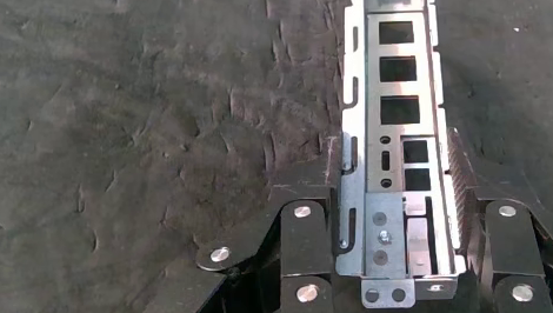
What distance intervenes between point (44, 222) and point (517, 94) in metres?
0.208

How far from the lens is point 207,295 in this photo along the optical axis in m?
0.098

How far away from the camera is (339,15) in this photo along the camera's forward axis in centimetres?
21.2

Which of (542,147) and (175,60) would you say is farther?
(542,147)

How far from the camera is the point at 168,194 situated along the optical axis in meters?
0.150

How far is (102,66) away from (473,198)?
4.41 inches

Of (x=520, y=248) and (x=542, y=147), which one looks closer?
(x=520, y=248)

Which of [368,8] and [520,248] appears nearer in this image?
[520,248]

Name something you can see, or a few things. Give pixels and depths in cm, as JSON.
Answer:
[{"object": "black container", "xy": [100, 92], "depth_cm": 15.6}]

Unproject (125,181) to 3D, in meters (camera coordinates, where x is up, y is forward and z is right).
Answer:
(-0.007, 0.147, -0.040)

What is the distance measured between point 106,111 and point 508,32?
0.687ft

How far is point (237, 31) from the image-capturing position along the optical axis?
0.609ft

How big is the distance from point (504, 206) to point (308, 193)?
4.8cm

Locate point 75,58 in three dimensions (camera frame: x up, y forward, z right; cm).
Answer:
(2.8, 15.8, -5.6)

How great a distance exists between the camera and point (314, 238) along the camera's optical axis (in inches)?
4.30

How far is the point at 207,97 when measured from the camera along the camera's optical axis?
0.554 feet

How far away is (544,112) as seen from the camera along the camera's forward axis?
0.240m

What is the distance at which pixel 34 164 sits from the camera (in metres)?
0.141
